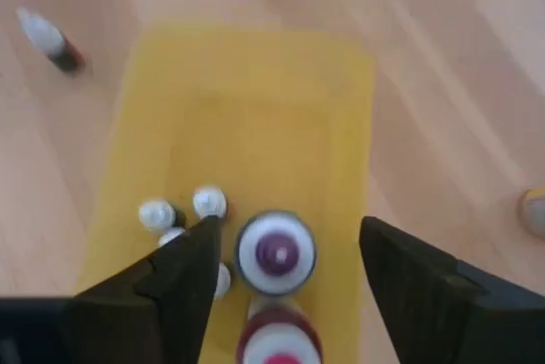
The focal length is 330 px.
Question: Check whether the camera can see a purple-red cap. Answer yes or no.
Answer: yes

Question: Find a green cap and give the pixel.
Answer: no green cap in this image

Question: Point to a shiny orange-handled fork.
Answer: not in view

